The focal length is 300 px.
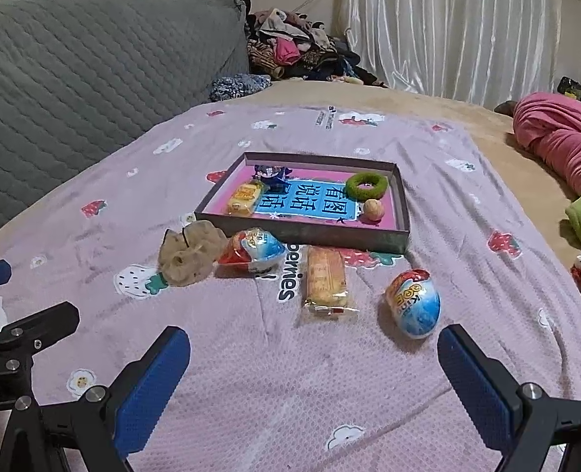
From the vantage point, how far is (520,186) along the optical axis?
1.826 ft

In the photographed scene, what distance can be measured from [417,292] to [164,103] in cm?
111.8

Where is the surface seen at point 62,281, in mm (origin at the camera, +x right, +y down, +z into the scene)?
(-325, 62, 334)

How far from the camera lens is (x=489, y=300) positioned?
29.4 centimetres

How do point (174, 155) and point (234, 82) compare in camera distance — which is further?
point (234, 82)

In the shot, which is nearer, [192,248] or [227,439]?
[227,439]

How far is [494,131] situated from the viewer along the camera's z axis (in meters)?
0.937

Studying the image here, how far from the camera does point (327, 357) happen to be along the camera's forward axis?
0.828 ft

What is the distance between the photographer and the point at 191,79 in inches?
45.10

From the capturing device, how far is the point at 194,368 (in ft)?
0.805

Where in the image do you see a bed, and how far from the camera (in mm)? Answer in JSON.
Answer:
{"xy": [485, 120], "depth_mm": 1085}

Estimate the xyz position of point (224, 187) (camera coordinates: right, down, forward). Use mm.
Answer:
(-116, -85, 520)

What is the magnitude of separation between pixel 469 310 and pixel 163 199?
49.8 centimetres

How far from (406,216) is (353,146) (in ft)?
1.033

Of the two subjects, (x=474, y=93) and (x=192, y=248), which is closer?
(x=192, y=248)

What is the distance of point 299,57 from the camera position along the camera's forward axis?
169.0 cm

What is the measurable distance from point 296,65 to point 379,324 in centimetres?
188.0

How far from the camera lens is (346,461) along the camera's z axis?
17.4 centimetres
